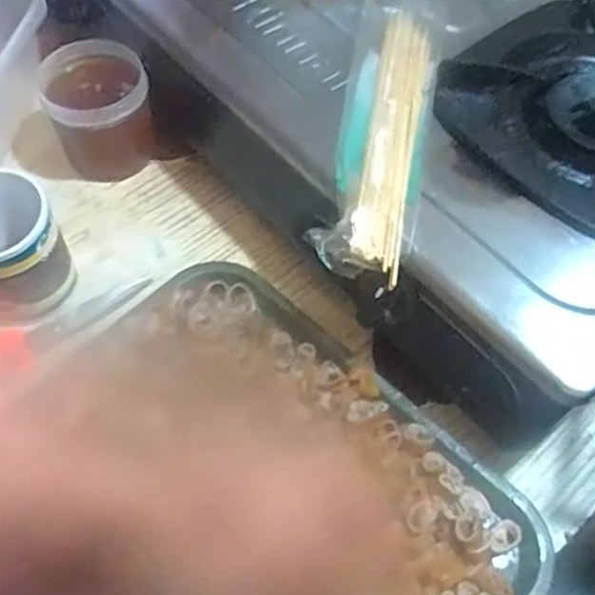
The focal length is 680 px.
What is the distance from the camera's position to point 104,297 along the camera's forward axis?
562mm

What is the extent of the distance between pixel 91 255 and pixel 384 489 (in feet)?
1.034

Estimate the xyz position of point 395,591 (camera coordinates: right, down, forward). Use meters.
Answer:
(0.060, 0.180, 0.417)

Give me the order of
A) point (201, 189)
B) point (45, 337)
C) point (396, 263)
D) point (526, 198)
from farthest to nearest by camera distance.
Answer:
1. point (201, 189)
2. point (45, 337)
3. point (526, 198)
4. point (396, 263)

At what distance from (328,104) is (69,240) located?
0.253m

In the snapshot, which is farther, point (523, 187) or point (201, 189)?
point (201, 189)

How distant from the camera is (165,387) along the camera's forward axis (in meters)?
0.475

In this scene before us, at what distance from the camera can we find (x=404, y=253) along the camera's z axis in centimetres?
42.7

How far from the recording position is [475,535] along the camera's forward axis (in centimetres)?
43.2

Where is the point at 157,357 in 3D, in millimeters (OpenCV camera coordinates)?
(-101, 43, 492)

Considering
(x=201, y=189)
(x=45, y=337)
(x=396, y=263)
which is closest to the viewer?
(x=396, y=263)

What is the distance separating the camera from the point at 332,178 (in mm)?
468

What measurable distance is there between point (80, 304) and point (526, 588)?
0.393m

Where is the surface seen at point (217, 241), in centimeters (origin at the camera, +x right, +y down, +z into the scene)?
(-7.0, -4.9, 59.2)

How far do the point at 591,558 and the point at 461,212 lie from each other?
0.269m

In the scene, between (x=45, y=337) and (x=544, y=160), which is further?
(x=45, y=337)

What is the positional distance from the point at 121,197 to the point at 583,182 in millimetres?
387

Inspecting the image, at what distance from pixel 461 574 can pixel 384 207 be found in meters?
0.238

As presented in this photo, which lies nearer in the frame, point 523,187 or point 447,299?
point 447,299

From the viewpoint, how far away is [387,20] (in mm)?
545

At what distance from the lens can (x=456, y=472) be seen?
0.467m

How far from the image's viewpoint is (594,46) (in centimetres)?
54.5

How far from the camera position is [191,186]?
24.64 inches
